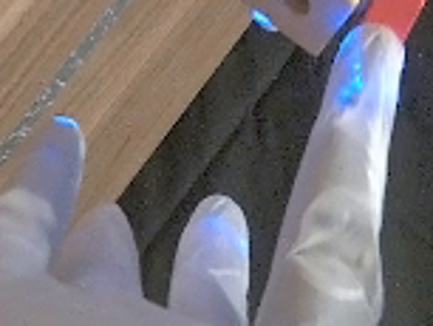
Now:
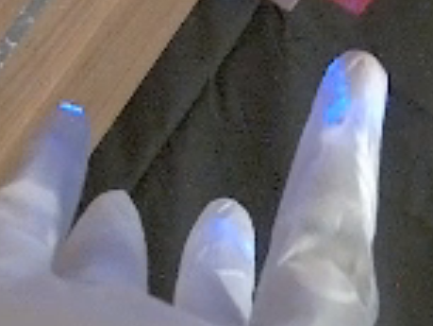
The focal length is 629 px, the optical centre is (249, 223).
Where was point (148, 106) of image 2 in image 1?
[188, 137]
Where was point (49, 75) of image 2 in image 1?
[94, 110]
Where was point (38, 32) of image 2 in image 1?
[85, 72]
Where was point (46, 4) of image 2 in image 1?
[94, 47]
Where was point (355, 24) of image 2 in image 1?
hidden
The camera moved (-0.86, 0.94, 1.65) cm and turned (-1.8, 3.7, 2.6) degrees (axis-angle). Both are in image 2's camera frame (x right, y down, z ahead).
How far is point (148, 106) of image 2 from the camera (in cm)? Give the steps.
Same point in image 1: (188, 137)
Lens distortion: small, but non-square pixels can throw off triangulation
Depth by eye ~ 61.5 cm
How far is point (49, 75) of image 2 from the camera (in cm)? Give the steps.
Same point in image 1: (94, 110)
Lens distortion: small, but non-square pixels can throw off triangulation
Depth by eye ~ 42.1 cm
